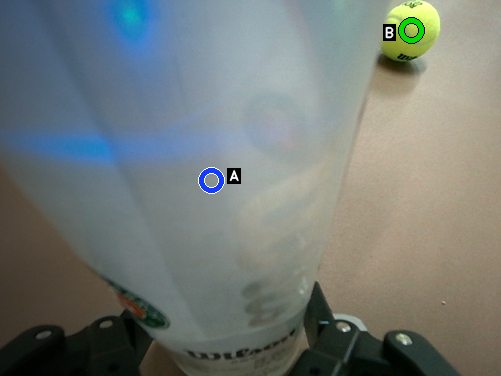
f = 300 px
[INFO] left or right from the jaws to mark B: right
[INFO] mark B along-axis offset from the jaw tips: 209 mm
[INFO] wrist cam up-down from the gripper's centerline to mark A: up by 74 mm
